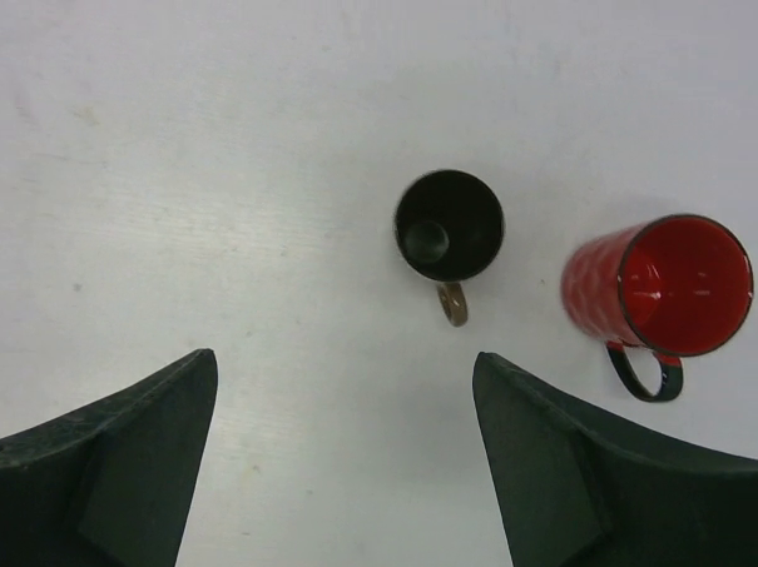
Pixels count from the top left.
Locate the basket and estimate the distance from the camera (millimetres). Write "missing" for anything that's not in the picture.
missing
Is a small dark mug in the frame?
yep
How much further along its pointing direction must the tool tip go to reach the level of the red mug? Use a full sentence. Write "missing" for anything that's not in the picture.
The approach depth from the fingertips to the red mug is about 166 mm.
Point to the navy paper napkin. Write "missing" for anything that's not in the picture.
missing
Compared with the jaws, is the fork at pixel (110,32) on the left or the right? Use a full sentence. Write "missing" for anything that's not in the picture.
missing
